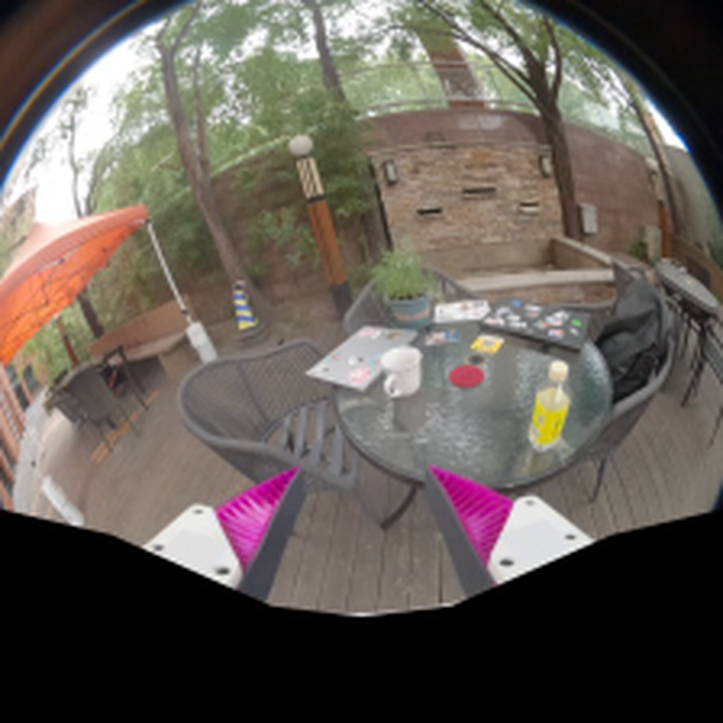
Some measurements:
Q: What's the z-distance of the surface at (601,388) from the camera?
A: The camera is 48.5cm from the surface at (601,388).
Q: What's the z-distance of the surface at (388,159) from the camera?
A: The camera is 280.4cm from the surface at (388,159).
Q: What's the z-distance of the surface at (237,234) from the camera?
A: The camera is 321.8cm from the surface at (237,234).
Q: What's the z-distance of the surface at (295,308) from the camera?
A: The camera is 387.0cm from the surface at (295,308).
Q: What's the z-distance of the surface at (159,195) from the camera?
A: The camera is 250.7cm from the surface at (159,195).
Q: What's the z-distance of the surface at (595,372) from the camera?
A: The camera is 53.5cm from the surface at (595,372).
